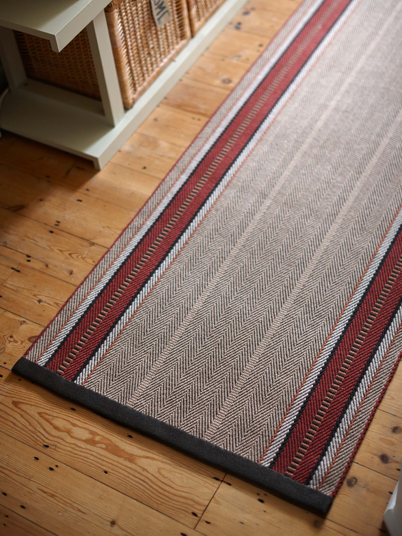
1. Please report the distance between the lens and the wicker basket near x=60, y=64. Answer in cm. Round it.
209
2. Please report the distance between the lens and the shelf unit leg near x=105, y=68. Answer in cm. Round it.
198
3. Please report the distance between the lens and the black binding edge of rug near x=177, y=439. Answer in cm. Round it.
166
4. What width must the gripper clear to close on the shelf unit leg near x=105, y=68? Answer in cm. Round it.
5
